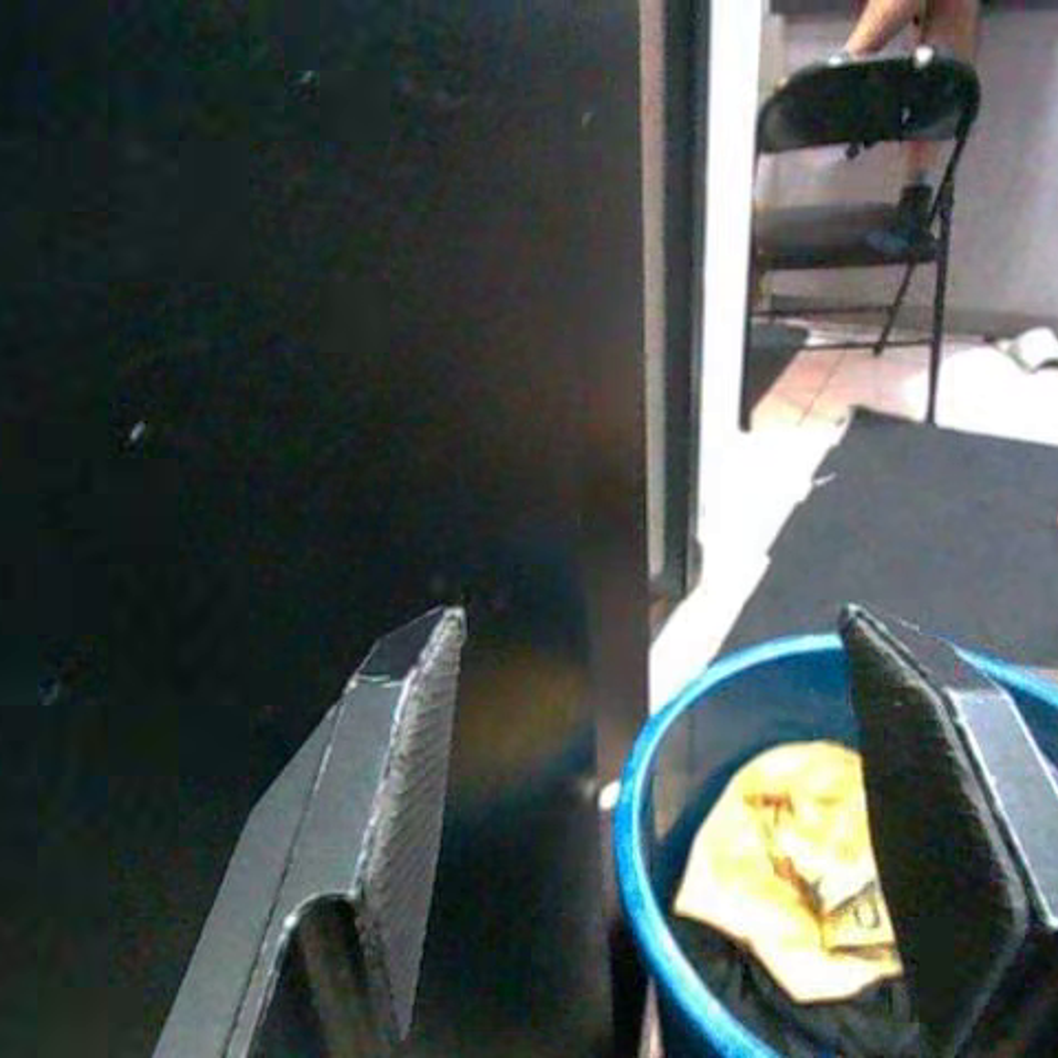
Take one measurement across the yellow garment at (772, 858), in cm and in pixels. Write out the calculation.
Real size ≈ 14.4 cm
Endpoints: (753, 760), (800, 1002)
Size in pixels = √((800 − 753)² + (1002 − 760)²) = 247 px
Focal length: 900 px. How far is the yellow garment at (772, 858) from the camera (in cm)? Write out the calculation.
Depth = focal length × real size ÷ size in pixels = 900 × 14.4 ÷ 247 = 52.5 cm
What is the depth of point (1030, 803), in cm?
7.4
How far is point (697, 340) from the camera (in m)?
1.253
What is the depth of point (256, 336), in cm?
23.0
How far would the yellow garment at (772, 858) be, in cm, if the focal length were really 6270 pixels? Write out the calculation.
Depth = focal length × real size ÷ size in pixels = 6270 × 14.4 ÷ 247 = 365.5 cm
